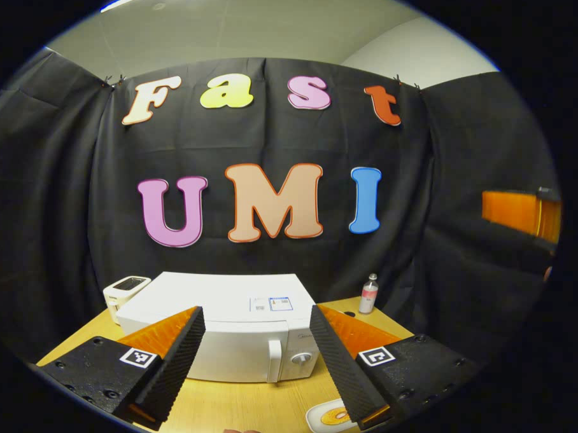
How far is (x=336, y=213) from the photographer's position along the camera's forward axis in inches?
29.18

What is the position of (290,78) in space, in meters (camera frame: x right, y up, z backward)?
(0.039, 0.711, -0.728)

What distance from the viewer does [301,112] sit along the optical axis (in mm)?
722

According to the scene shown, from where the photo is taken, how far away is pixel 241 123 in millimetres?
693

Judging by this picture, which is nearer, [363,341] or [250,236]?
[363,341]

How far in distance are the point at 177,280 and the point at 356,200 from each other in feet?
2.21

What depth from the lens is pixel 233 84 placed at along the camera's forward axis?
0.69 m

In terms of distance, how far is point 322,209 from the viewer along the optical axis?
2.395 feet

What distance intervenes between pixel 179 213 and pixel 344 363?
0.75m

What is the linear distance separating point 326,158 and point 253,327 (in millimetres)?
663

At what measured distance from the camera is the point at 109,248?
60.4 centimetres

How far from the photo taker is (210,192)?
2.224 feet

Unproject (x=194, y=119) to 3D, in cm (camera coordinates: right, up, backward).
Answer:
(-35.9, 44.8, -66.1)

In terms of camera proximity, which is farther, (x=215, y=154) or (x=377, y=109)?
(x=377, y=109)

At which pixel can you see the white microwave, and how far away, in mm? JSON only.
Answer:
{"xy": [232, 342], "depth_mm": 276}

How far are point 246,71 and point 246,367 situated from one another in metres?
1.16

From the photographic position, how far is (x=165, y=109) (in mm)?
633

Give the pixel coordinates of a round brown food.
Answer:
(328, 417)

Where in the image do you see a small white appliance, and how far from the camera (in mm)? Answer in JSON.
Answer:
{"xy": [125, 291], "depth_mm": 433}

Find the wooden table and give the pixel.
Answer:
(244, 409)

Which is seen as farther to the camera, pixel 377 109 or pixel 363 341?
pixel 377 109
